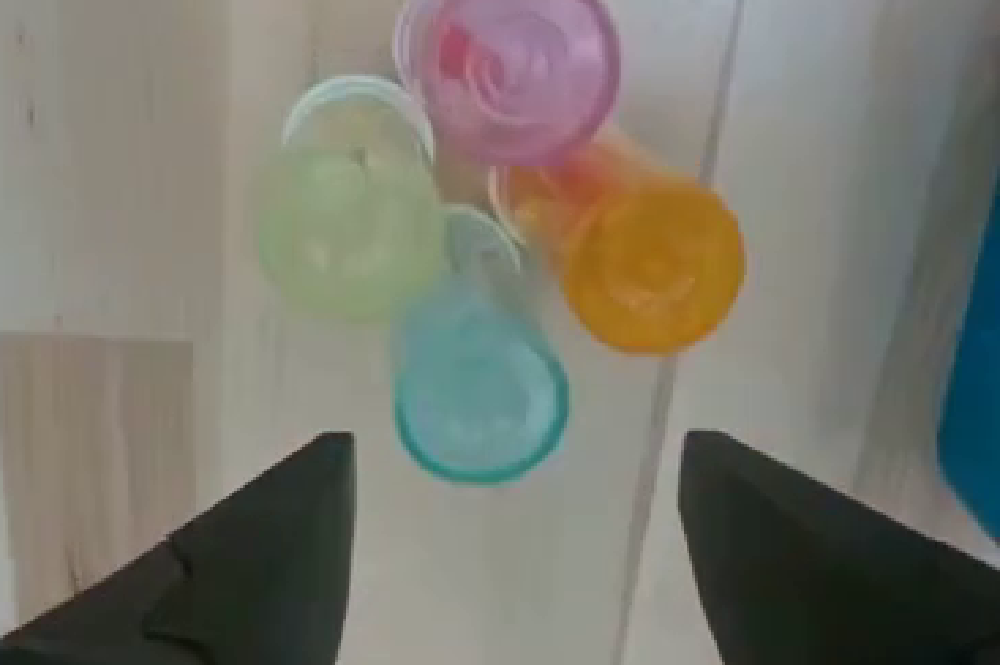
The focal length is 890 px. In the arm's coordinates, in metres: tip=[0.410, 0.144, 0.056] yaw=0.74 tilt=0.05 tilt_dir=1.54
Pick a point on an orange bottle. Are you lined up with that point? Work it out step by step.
Orange bottle: pixel (636, 230)
Where the gripper would land: (523, 457)
Error right in the image ≈ 0.012 m
Error up in the image ≈ 0.028 m
Image right, in the arm's axes = (cos(yaw), sin(yaw)) = (cos(0.74), sin(0.74)) = (0.738, 0.674)
Image up, in the arm's axes = (-sin(yaw), cos(yaw)) = (-0.674, 0.738)
Move = error right × image right + error up × image up = 0.012 × (0.738, 0.674) + 0.028 × (-0.674, 0.738) = (-0.010, 0.029) m
Target = tip + move = (0.410, 0.144) + (-0.010, 0.029) = (0.400, 0.173) m
Distance to move = √((-0.010)² + 0.029²) = 0.031 m
Lined up (within 0.02 m)? 0.031 ≥ 0.02, so no
